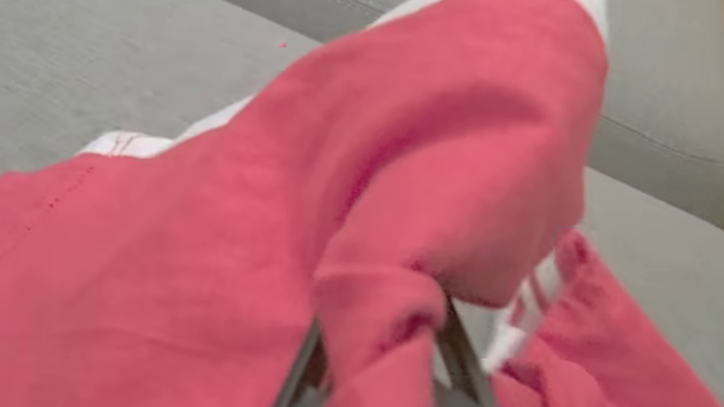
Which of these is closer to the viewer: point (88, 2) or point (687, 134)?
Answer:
Point (88, 2) sits closer.
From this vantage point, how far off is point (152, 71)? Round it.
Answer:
I'd estimate 29 centimeters.
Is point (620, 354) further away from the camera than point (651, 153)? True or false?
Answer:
false
